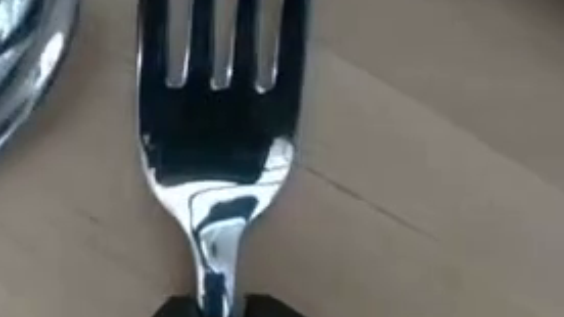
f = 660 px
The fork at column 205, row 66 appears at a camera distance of 4 inches.
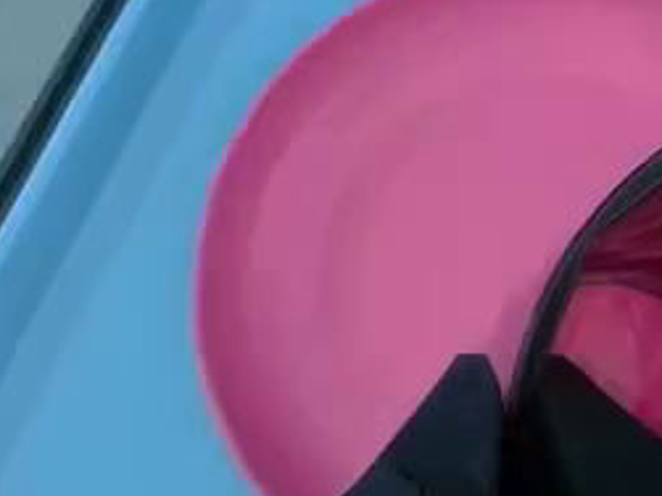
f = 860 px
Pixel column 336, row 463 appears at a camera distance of 12 inches.
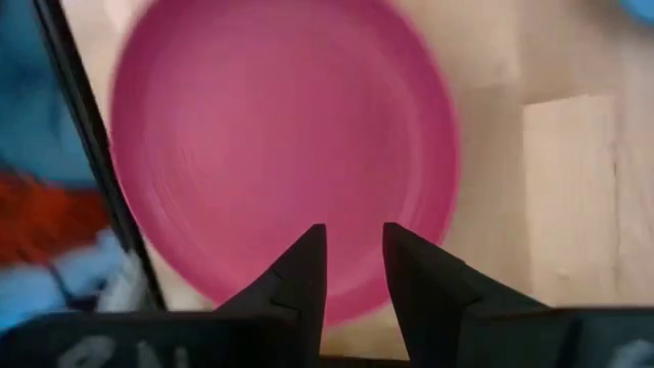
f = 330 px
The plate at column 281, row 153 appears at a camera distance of 9 inches.
